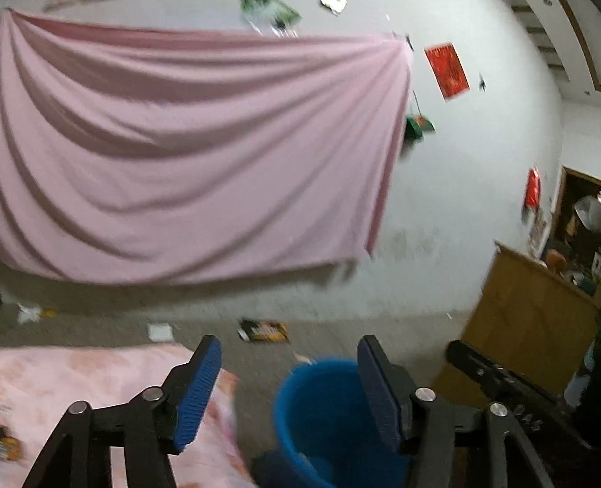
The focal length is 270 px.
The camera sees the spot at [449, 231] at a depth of 60.9 inches.
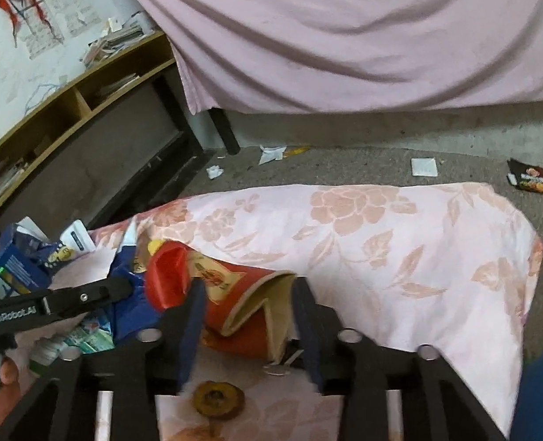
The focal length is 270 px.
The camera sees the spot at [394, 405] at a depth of 3.7 inches.
